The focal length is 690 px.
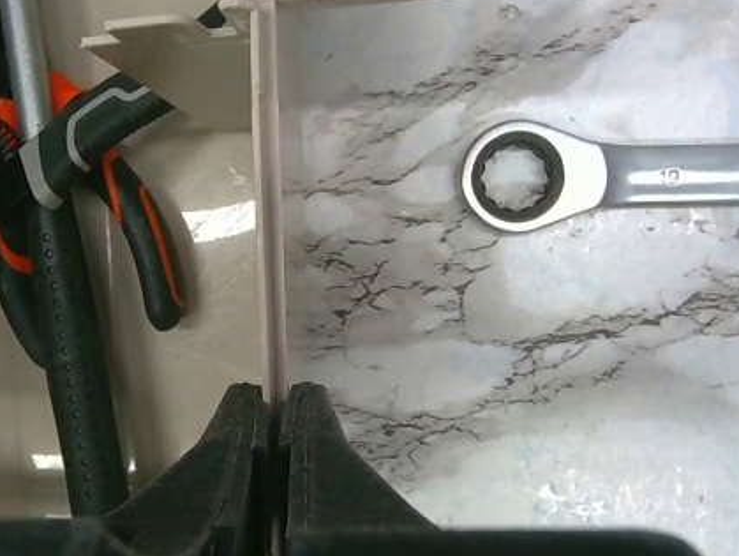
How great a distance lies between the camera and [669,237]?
232 millimetres

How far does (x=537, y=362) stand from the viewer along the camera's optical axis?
0.237 m

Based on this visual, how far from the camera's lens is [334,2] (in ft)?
0.457

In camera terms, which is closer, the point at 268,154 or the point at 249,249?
the point at 268,154

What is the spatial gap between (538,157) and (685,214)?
0.050 meters

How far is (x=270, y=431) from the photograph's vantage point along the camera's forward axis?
0.381ft

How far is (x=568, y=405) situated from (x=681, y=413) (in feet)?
0.117

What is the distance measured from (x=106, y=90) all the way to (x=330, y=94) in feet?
0.248

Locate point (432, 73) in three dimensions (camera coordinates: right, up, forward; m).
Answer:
(0.021, 0.068, 0.237)

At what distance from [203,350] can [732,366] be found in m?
0.175

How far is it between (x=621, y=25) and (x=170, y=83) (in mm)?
148

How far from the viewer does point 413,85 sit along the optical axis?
0.779ft

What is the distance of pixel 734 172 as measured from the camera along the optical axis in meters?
0.227

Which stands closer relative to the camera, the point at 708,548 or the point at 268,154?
the point at 268,154

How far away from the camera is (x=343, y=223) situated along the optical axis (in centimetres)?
24.1

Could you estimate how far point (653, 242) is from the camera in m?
0.232

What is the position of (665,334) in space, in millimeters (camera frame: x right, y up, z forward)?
(96, -19, 233)

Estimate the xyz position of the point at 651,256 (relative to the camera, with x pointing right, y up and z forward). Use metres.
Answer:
(0.091, 0.007, 0.232)

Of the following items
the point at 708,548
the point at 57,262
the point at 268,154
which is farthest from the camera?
the point at 708,548

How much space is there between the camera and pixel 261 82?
12.7cm

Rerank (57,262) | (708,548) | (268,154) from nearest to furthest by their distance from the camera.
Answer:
(268,154) < (57,262) < (708,548)

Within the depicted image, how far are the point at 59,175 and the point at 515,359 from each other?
159mm

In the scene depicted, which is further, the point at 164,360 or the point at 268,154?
the point at 164,360
